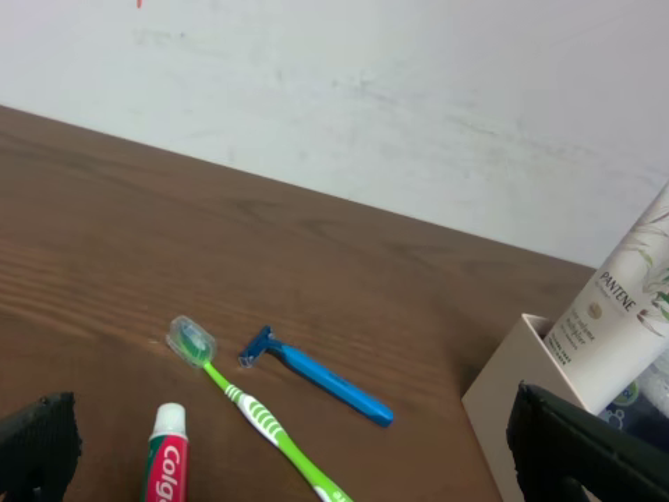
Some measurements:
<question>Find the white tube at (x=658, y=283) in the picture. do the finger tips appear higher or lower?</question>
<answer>Lower.</answer>
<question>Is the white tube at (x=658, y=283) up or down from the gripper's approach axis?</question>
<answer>Down.</answer>
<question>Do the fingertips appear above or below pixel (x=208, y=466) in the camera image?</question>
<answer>Above.</answer>
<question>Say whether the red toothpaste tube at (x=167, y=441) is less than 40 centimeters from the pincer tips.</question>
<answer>Yes.</answer>
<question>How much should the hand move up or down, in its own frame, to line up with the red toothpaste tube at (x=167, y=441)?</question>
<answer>Down: 12 centimeters.</answer>
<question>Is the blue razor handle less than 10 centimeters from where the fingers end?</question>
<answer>No.</answer>
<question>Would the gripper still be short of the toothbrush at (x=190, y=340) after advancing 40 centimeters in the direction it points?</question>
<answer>No.</answer>
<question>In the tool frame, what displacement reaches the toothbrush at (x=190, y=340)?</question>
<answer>Left: 7 centimeters, down: 12 centimeters, forward: 18 centimeters.</answer>
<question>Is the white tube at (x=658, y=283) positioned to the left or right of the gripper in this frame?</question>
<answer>Right.</answer>
